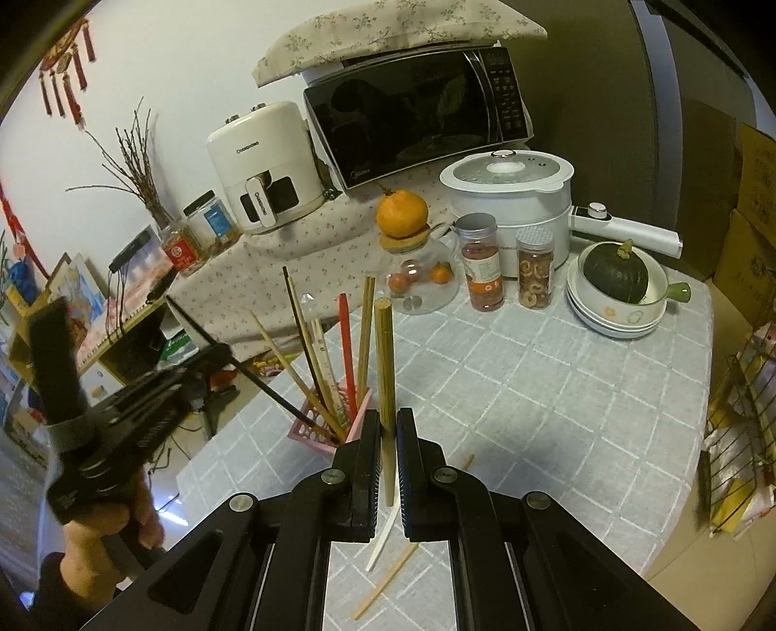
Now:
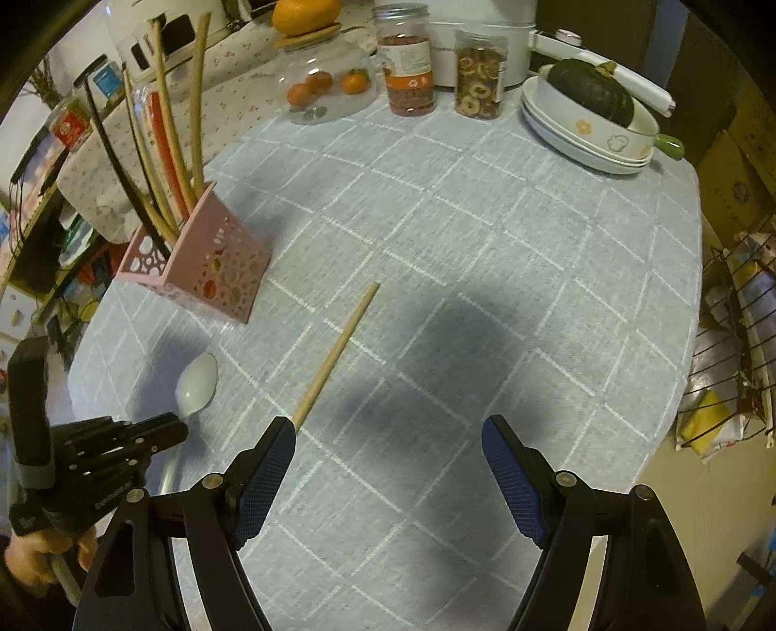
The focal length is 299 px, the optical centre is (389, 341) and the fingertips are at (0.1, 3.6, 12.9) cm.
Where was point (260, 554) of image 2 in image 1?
[373, 626]
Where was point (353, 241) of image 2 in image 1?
[454, 424]
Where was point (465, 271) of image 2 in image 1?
[528, 443]
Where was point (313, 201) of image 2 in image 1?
[422, 390]
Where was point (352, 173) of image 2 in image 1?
[450, 368]
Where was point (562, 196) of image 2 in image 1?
[596, 371]
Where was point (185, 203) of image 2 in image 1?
[354, 407]
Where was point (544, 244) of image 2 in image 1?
[580, 415]
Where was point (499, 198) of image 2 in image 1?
[551, 384]
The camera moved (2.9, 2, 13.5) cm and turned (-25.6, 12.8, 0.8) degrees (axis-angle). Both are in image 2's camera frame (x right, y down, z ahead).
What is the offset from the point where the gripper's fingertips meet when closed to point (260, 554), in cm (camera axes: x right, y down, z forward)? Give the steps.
In image 1: (373, 626)
Lens distortion: too large to triangulate
Depth ≈ 17.5 cm
Right of the camera ≈ -10.2 cm
Down from the camera ≈ 16.8 cm
From the fingertips = (right, down, depth) − fingertips = (-10.2, 16.8, 17.5) − (0.1, 3.6, 12.9) = (-10.3, 13.2, 4.6) cm
Would the fingertips close on that exact spot? no
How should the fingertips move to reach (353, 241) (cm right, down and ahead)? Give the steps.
In image 1: (454, 424)
Lens distortion: too large to triangulate
Depth ≈ 23.8 cm
Right of the camera ≈ -3.0 cm
Down from the camera ≈ -8.3 cm
From the fingertips = (right, down, depth) − fingertips = (-3.0, -8.3, 23.8) − (0.1, 3.6, 12.9) = (-3.1, -11.9, 10.9) cm
Would the fingertips close on that exact spot? no
